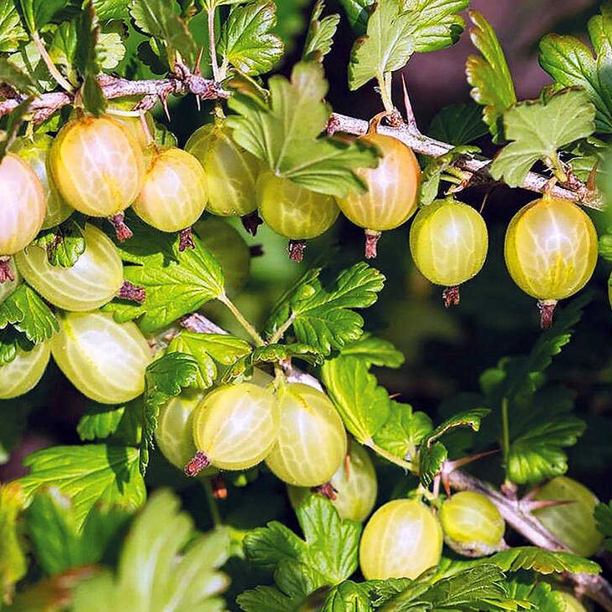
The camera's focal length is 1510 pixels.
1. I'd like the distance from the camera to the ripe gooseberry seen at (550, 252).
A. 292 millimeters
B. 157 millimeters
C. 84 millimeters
A
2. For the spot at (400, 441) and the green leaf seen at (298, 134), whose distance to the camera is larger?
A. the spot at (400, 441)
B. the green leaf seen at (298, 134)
A
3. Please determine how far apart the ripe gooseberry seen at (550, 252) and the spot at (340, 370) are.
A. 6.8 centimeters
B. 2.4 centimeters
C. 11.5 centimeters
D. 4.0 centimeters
A
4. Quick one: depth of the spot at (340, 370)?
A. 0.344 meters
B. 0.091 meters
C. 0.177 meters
A
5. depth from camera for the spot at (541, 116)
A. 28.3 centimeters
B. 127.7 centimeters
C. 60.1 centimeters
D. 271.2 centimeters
A
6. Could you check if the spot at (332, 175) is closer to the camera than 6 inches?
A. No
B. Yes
A
